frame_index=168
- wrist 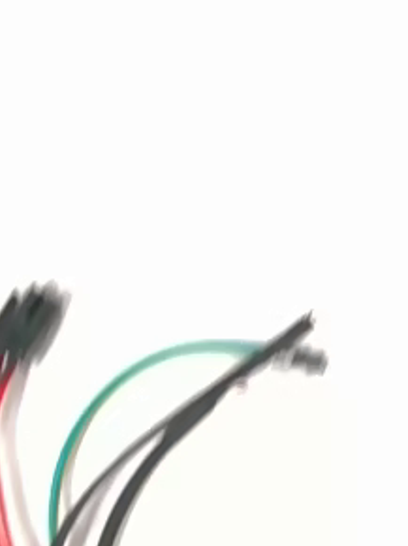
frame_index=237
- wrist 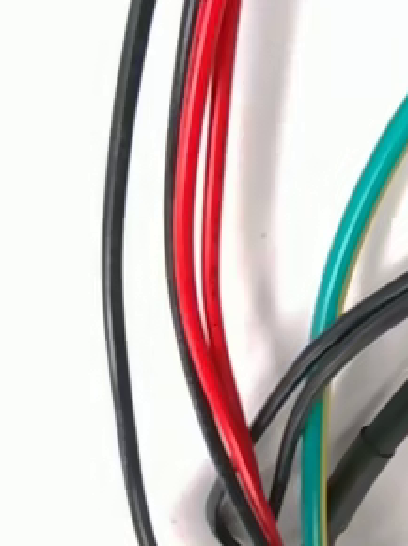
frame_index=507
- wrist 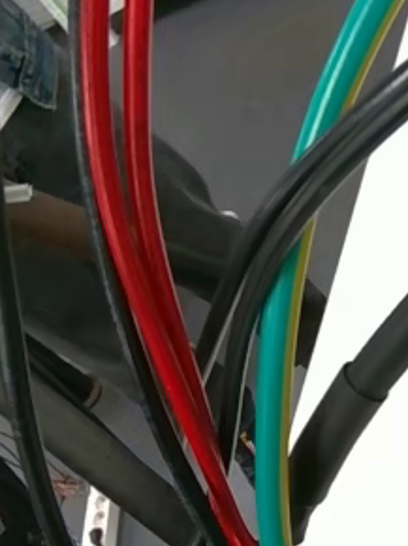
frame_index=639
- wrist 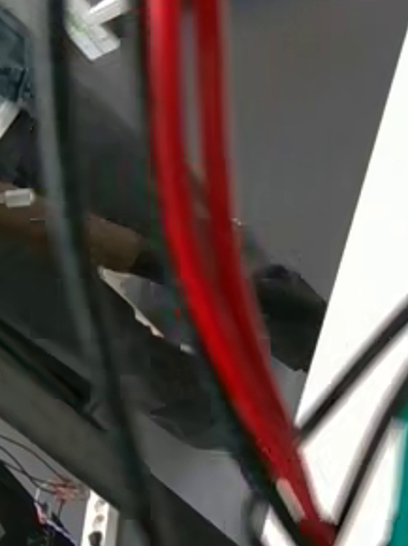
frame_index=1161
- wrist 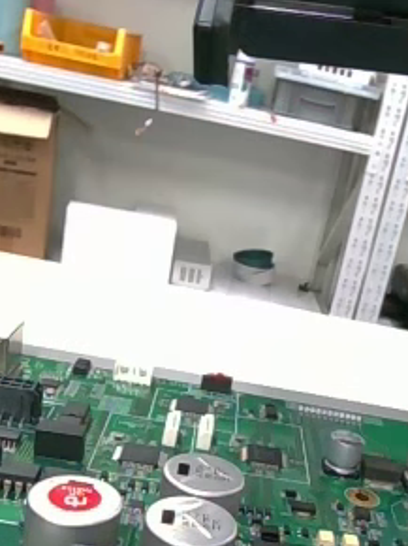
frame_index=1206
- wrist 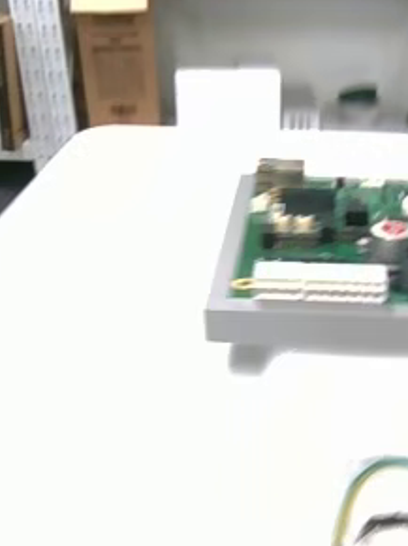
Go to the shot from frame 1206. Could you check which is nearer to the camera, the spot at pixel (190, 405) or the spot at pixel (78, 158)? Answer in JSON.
{"result": "spot at pixel (190, 405)"}
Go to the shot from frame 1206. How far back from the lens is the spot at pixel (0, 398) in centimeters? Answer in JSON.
{"result_cm": 49.5}
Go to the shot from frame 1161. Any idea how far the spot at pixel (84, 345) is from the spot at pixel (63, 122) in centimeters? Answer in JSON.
{"result_cm": 222.4}
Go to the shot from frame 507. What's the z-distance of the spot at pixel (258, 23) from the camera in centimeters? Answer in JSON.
{"result_cm": 264.1}
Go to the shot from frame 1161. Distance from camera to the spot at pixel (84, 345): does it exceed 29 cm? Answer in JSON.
{"result": true}
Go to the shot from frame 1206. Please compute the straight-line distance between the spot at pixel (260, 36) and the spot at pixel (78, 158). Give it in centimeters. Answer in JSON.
{"result_cm": 210.7}
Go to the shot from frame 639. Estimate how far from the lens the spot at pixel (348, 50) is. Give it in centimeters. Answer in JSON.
{"result_cm": 220.3}
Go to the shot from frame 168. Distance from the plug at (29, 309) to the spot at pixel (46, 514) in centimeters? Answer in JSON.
{"result_cm": 7.1}
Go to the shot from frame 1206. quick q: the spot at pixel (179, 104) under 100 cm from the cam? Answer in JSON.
{"result": false}
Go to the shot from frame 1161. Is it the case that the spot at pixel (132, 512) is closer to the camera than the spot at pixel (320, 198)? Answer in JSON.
{"result": true}
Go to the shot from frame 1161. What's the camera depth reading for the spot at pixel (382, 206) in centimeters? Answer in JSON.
{"result_cm": 245.1}
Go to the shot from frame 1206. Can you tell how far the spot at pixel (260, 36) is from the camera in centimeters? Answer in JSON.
{"result_cm": 289.7}
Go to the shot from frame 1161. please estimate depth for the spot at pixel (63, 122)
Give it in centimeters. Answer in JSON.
{"result_cm": 276.2}
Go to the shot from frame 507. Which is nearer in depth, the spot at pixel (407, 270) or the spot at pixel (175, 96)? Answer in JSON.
{"result": "spot at pixel (407, 270)"}
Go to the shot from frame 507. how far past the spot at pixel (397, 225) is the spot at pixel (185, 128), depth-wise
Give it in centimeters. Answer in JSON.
{"result_cm": 192.4}
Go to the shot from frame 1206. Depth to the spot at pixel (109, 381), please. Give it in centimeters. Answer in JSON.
{"result_cm": 50.7}
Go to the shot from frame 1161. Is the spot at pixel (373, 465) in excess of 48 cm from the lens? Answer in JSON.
{"result": false}
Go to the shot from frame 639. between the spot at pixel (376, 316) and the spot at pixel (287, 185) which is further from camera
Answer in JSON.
{"result": "spot at pixel (287, 185)"}
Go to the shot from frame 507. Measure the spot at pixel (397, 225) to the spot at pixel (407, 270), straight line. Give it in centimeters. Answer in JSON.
{"result_cm": 5.2}
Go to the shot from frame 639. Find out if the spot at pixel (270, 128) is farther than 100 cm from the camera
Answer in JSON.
{"result": true}
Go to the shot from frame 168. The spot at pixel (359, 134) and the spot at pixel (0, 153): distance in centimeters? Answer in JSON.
{"result_cm": 11.8}
